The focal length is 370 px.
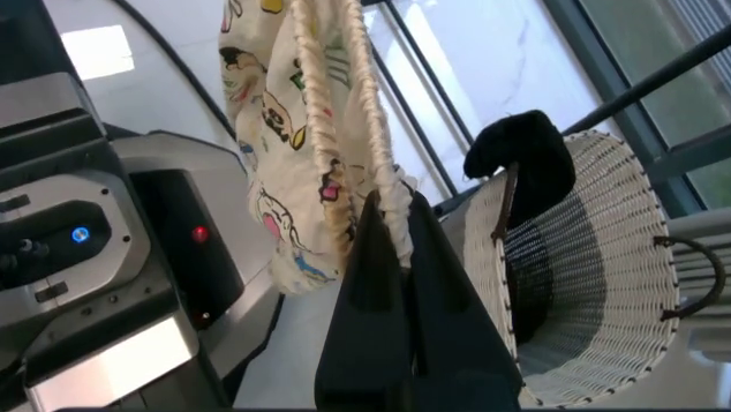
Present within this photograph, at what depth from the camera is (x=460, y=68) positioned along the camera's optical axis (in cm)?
123.9

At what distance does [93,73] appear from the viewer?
0.892 meters

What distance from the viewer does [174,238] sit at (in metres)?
0.656

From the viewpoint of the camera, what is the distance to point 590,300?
0.791 metres

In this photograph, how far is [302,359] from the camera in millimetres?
881

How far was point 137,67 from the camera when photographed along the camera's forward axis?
0.927 m

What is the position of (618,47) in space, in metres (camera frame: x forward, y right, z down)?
(1.296, 0.888, -0.555)

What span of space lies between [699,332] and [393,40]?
1.315 m

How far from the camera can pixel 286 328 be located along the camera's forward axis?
0.889 metres

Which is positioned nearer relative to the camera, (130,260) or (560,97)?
(130,260)

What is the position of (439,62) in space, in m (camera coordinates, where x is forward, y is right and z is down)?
(1.222, 0.245, -0.470)

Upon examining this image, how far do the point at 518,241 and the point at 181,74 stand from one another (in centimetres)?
98.6

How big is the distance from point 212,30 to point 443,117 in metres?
0.711

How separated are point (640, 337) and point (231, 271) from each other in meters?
0.727

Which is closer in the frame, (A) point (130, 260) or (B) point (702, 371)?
(A) point (130, 260)

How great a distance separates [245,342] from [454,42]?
1133mm

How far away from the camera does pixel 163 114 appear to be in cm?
92.0

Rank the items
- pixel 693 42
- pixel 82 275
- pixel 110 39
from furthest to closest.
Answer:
pixel 693 42, pixel 110 39, pixel 82 275

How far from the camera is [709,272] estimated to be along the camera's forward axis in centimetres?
104.5

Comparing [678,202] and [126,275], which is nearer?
[126,275]

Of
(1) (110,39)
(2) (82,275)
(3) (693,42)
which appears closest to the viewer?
(2) (82,275)

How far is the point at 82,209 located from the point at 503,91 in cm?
122.6

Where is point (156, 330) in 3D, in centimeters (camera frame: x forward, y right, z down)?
(38.1, -21.7, 12.9)
